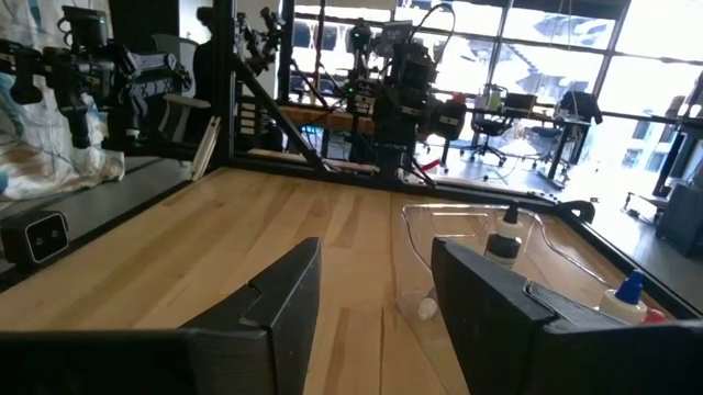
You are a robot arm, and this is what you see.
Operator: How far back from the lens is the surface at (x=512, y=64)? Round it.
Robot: The estimated depth of the surface at (x=512, y=64) from the camera is 3.9 metres.
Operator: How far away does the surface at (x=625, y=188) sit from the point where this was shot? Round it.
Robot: Measured from the camera, the surface at (x=625, y=188) is 3.7 metres away.
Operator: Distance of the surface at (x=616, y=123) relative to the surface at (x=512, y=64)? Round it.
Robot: The surface at (x=616, y=123) lies at a distance from the surface at (x=512, y=64) of about 1.2 metres.
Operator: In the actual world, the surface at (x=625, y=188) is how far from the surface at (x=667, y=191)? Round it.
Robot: The surface at (x=625, y=188) and the surface at (x=667, y=191) are 0.3 metres apart.
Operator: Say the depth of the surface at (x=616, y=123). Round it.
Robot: The distance from the camera to the surface at (x=616, y=123) is 3.7 metres.
